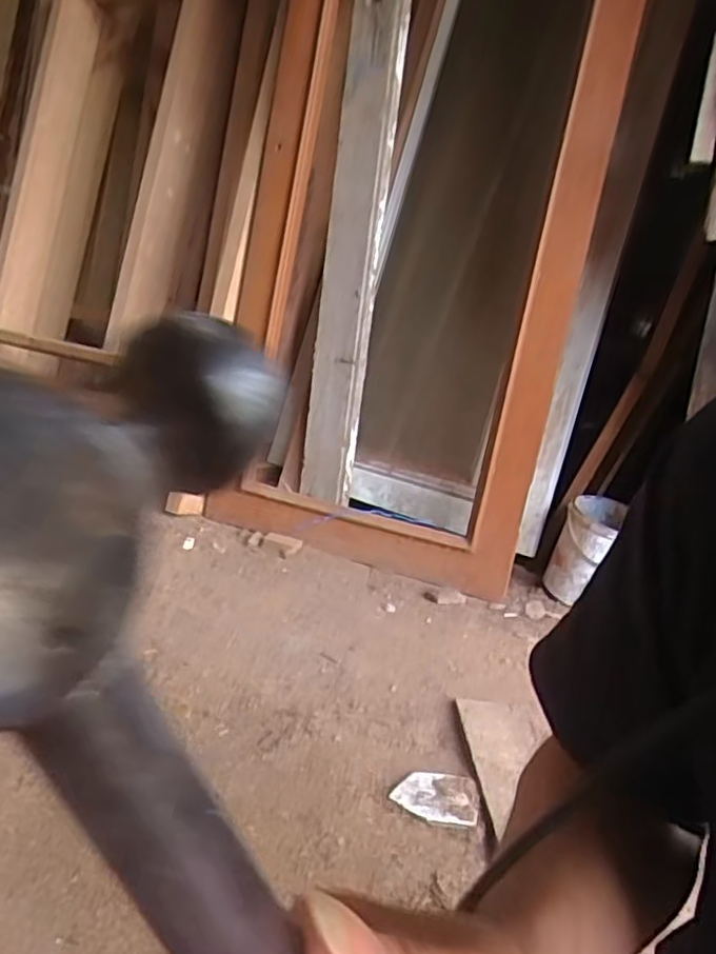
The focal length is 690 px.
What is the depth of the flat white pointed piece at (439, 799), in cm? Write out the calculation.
Edges: (388, 794), (479, 806)
True span ≈ 10.9 cm
Span in pixels = √((479 − 388)² + (806 − 794)²) = 92 px
Distance from the camera = focal length × true span / span in pixels = 690 × 10.9 / 92 = 81.8 cm
